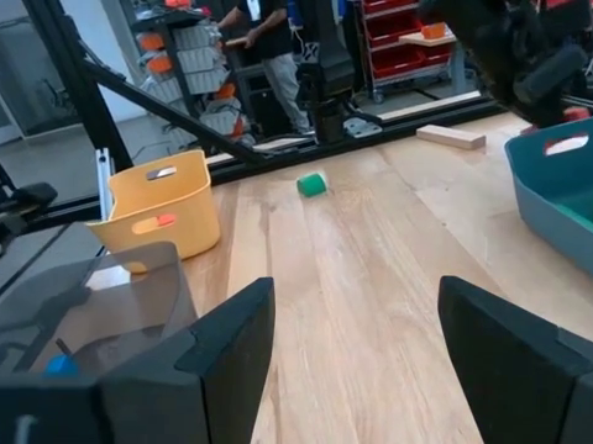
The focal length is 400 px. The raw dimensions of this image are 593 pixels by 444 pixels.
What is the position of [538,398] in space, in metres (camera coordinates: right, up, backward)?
(0.040, -0.029, -0.063)

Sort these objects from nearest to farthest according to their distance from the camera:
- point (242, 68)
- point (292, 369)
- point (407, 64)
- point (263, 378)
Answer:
point (263, 378) < point (292, 369) < point (242, 68) < point (407, 64)

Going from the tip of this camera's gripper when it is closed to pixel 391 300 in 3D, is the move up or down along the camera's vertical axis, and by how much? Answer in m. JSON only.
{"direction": "down", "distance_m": 0.047}

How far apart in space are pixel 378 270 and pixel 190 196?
21.7cm

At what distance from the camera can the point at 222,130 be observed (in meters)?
2.787

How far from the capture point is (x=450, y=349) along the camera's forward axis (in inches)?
3.77

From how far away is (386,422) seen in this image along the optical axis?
0.236 m

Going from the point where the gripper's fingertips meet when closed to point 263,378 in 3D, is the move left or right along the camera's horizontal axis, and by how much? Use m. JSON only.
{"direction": "left", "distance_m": 0.023}

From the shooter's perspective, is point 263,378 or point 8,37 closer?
point 263,378

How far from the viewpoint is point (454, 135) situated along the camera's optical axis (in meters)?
0.592

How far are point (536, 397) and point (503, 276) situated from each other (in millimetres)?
289

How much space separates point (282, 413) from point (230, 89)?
310.5 cm

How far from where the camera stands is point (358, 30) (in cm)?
373.4

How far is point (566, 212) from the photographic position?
294mm

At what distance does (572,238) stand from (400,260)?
141 millimetres

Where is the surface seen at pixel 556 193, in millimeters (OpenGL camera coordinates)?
(267, 30, -393)

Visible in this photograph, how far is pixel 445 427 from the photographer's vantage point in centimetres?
22.4

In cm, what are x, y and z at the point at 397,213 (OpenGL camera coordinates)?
(11.6, 0.9, -45.4)

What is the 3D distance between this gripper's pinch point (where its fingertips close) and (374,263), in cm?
28.0

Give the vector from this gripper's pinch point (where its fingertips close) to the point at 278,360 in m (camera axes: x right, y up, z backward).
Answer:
(-0.029, -0.086, -0.194)

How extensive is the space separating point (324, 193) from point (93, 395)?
1.727 feet

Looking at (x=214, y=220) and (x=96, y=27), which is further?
(x=96, y=27)

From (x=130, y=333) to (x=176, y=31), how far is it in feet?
8.115

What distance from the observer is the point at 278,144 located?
74.4 centimetres

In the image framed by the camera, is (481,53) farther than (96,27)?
No

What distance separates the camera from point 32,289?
345 mm

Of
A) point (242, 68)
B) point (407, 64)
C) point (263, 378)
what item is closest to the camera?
point (263, 378)
